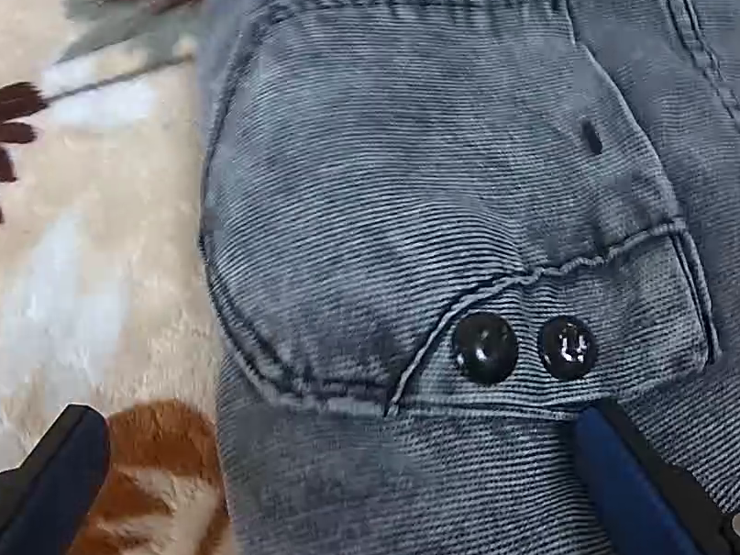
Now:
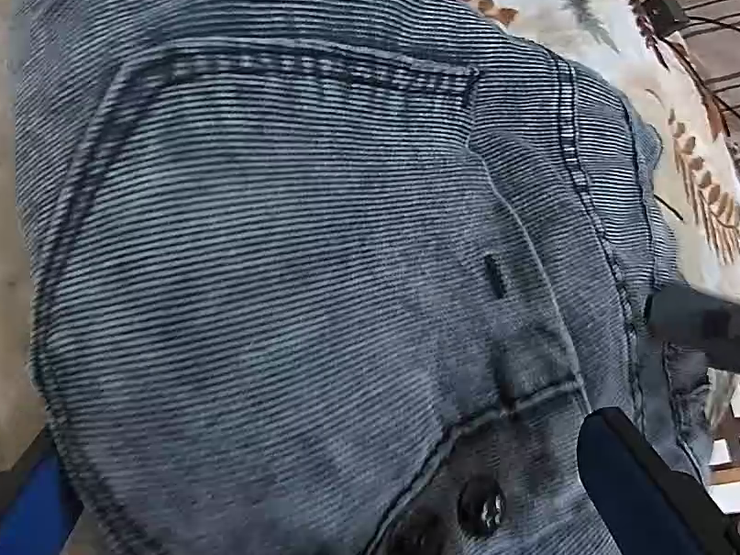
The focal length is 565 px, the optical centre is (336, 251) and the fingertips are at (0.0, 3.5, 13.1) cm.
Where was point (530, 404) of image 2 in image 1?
[623, 249]
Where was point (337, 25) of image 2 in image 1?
out of view
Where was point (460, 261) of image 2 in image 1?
[556, 128]
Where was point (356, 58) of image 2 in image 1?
out of view
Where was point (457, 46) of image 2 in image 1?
out of view
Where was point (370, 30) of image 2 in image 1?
out of view
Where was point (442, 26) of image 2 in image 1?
out of view
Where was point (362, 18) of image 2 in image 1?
out of view
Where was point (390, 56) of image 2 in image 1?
out of view
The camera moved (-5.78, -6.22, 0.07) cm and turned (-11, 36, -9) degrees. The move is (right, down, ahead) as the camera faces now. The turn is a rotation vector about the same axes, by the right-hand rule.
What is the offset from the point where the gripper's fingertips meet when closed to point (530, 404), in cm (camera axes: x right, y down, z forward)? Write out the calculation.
Same point in image 1: (623, 249)
Lens distortion: noticeable, but triangulation still works here
Without the rotation = (623, 249) rotated by (11, -36, 9) degrees = (253, 156)
Parallax in x = 253 − 530 = -277 px
Pixels from centre = 253 − 336 = -83 px
Depth = (focal length × move right − pixels from centre × move ahead) / parallax = (565 × (-5.78) − (-83) × 0.07) / (-277) = (-3265.7 − (-5.81)) / (-277) = -3259.89 / (-277) = 11.8 cm
Right of the camera ≈ 4.4 cm
Down from the camera ≈ 3.4 cm
Offset = (right, down, depth) − fingertips = (4.4, 3.4, 11.8) − (0.0, 3.5, 13.1) = (4.4, -0.1, -1.3) cm
Is that point where the fingertips would close? maybe
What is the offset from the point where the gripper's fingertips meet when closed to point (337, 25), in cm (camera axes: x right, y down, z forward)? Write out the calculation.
Same point in image 1: out of view, so can't triangulate
Depth ≈ 11.5 cm
Right of the camera ≈ 0.0 cm
Down from the camera ≈ -4.9 cm
Offset = (right, down, depth) − fingertips = (0.0, -4.9, 11.5) − (0.0, 3.5, 13.1) = (0.0, -8.4, -1.6) cm
Is that point where the fingertips would close? no
